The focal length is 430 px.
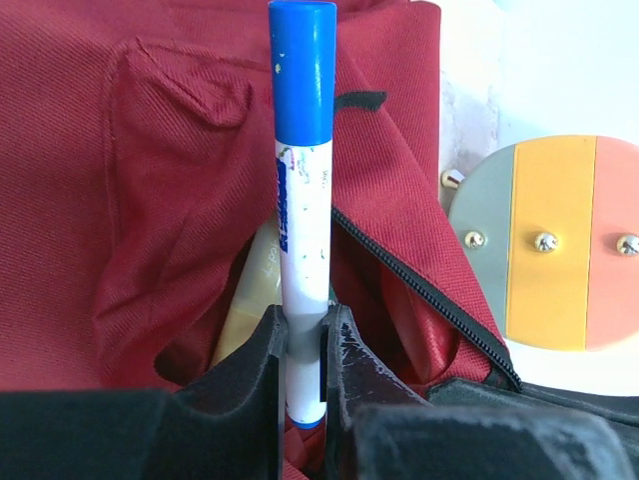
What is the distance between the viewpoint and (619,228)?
0.401m

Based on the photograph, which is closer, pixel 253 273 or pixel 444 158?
pixel 253 273

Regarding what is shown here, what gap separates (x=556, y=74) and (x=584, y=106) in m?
0.067

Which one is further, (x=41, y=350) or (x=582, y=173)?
(x=582, y=173)

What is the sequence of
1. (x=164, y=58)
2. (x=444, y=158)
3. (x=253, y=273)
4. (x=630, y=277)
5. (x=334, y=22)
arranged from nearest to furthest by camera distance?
(x=334, y=22) → (x=164, y=58) → (x=253, y=273) → (x=630, y=277) → (x=444, y=158)

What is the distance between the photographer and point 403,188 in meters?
0.156

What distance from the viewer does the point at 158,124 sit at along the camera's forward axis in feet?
0.468

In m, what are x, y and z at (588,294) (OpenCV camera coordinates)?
(0.272, 0.055, 0.418)

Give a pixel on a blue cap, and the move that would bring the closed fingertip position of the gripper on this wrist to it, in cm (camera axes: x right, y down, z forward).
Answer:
(304, 78), offset (-0.2, -6.3, -5.1)

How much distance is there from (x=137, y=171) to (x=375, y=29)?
142mm

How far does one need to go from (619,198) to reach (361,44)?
333mm

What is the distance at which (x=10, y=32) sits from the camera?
124 millimetres

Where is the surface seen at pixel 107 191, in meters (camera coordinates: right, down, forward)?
(-0.075, -0.017, 0.155)

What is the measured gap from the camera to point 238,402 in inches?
2.73

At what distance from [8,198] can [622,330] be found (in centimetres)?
48.3

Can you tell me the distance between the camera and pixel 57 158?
141 millimetres

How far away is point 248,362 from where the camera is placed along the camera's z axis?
0.093m

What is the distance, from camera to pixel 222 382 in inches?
3.22
